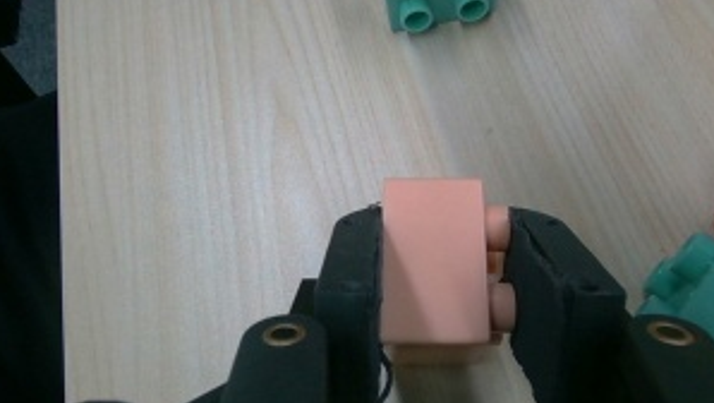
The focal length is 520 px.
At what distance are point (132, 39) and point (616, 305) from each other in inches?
6.51

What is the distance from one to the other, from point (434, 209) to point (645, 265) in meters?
0.058

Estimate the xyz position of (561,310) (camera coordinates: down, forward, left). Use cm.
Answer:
(1.5, 6.9, -2.8)

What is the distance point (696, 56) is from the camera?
0.135 metres

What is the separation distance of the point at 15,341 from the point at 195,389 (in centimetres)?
12.3

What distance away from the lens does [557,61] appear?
14.3 cm

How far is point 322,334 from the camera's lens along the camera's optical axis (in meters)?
0.069

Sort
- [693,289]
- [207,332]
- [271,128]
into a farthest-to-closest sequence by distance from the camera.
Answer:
[271,128] > [207,332] > [693,289]

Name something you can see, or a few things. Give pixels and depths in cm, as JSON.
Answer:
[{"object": "pink brick", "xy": [437, 260], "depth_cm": 9.3}, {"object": "bench", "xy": [204, 109], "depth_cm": 15.8}]

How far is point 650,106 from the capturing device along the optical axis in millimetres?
132

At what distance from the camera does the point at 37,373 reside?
20.2 cm

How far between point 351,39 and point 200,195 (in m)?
0.064

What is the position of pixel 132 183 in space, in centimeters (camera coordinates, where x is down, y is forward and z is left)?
(-0.5, 15.1, 6.2)

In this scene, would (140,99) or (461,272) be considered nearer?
(461,272)

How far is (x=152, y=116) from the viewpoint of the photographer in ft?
0.526

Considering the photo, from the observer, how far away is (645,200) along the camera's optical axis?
0.122 m

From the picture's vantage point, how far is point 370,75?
5.99 inches

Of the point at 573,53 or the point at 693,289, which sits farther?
the point at 573,53
